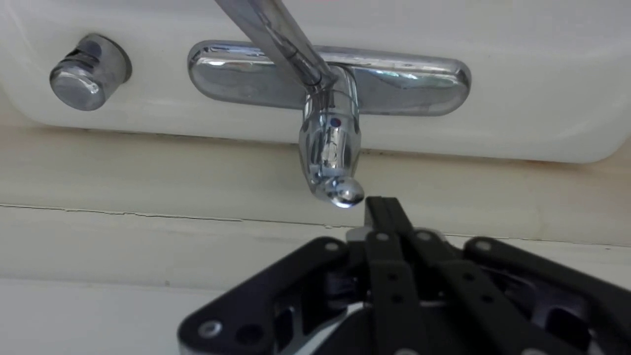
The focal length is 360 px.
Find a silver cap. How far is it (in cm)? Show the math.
Position in the image: (89, 74)
Opposite edges: (62, 101), (118, 45)
Span in pixels = √((118 − 62)² + (101 − 45)²) = 79 px
Real span ≈ 6.8 cm
Depth = focal length × real span / span in pixels = 360 × 6.8 / 79 = 31.0 cm
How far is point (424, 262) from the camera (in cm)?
11.2
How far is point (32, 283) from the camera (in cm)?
31.2
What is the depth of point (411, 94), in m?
0.34
